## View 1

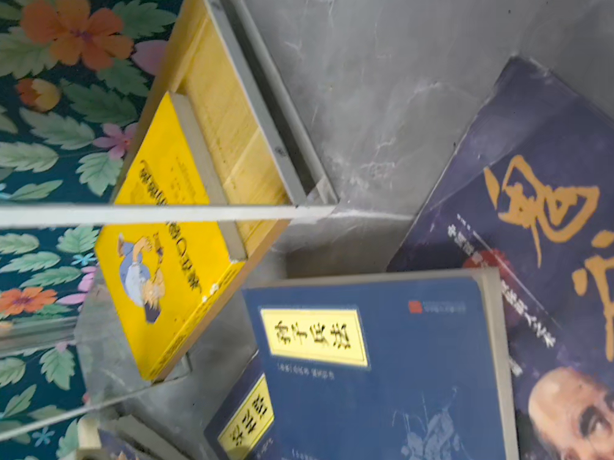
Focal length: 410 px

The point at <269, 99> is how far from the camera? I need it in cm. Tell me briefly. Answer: About 32.6cm.
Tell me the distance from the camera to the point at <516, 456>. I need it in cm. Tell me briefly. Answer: It's about 16.7cm away.
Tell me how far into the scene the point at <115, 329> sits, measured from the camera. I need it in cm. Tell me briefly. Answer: The point at <115, 329> sits about 65.4cm away.
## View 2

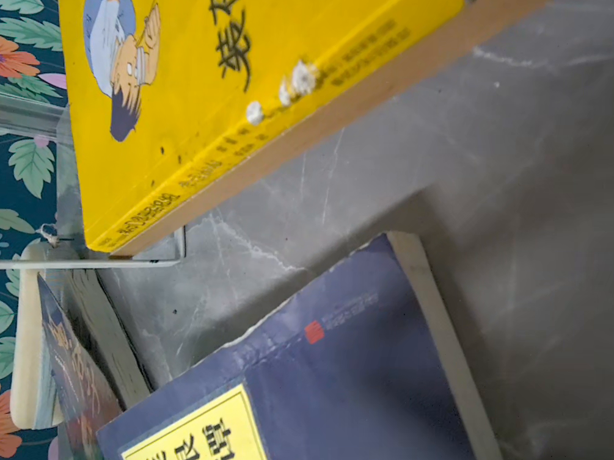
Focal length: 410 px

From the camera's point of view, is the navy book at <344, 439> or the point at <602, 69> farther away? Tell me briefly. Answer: That would be the navy book at <344, 439>.
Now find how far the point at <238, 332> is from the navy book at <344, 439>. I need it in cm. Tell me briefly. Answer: Close to 9.7cm.
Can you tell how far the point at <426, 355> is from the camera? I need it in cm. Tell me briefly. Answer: 9.8cm or so.
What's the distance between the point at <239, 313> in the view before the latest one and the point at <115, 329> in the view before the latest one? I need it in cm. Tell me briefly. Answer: My estimate is 35.1cm.
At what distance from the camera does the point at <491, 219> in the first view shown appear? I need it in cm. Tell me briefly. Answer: The depth is 17.0cm.
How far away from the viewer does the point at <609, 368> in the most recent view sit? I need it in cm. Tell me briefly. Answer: Maybe 7.5cm.
